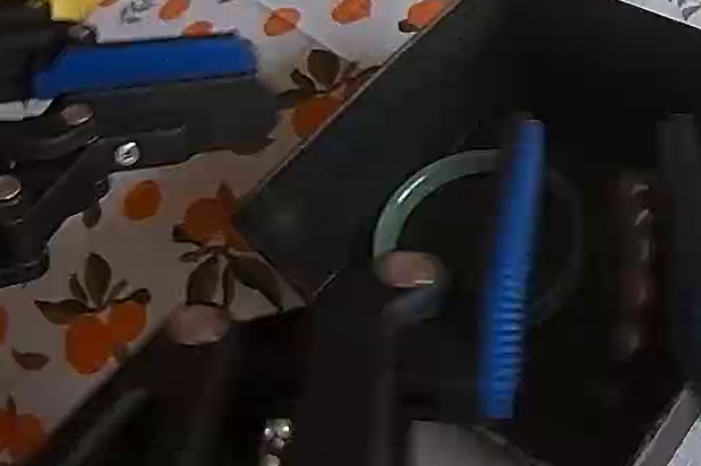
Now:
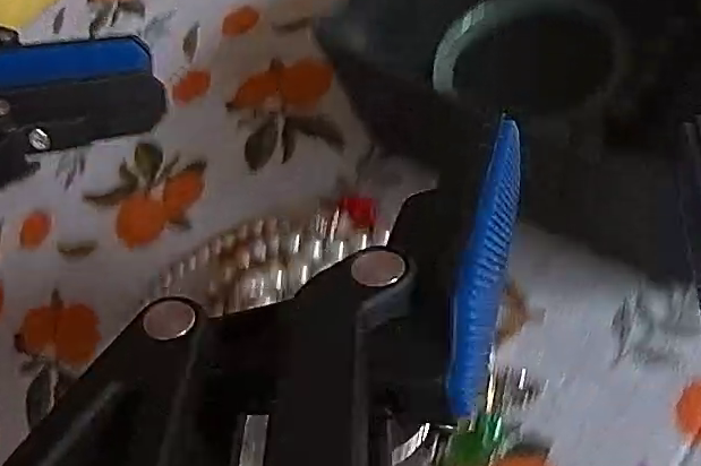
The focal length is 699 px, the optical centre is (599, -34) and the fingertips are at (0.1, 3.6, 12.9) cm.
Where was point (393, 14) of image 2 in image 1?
[325, 181]
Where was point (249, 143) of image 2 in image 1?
[192, 280]
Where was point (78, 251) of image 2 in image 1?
[31, 361]
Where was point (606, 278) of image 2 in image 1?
out of view
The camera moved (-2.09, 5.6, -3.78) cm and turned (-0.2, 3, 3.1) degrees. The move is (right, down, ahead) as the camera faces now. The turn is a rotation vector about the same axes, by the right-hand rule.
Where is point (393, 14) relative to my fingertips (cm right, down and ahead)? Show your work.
Same point in image 1: (325, 181)
Lens distortion: too large to triangulate
Depth ~ 22.6 cm
Right of the camera ~ -6.9 cm
Down from the camera ~ 1.6 cm
From the fingertips = (right, down, depth) - fingertips = (-6.9, 1.6, 22.6) - (0.1, 3.6, 12.9) = (-7.0, -2.0, 9.7) cm
Between the fingers? no
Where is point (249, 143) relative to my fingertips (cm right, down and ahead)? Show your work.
Same point in image 1: (192, 280)
Lens distortion: too large to triangulate
Depth ~ 23.6 cm
Right of the camera ~ -13.3 cm
Down from the camera ~ 6.7 cm
From the fingertips = (right, down, depth) - fingertips = (-13.3, 6.7, 23.6) - (0.1, 3.6, 12.9) = (-13.4, 3.1, 10.7) cm
Between the fingers? no
